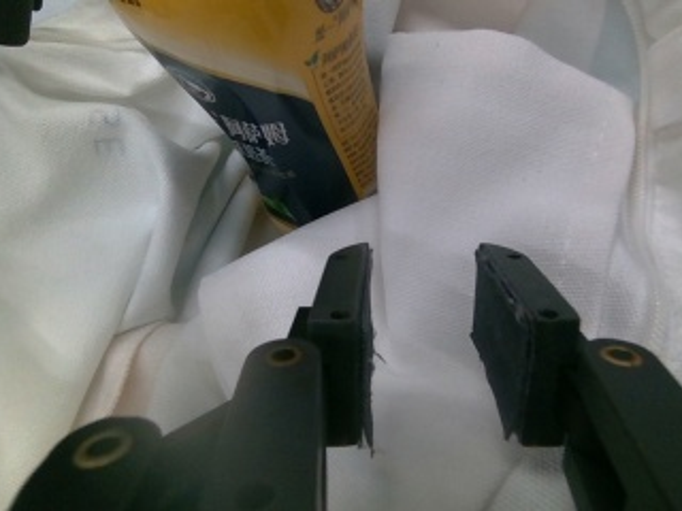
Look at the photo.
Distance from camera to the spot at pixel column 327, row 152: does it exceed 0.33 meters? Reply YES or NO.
NO
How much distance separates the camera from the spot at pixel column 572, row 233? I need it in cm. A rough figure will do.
9 centimeters
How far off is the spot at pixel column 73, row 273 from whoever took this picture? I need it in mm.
161 millimeters
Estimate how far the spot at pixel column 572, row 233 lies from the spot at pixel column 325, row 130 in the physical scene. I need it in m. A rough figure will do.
0.07 meters
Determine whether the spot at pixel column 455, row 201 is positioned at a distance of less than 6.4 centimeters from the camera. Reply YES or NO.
NO
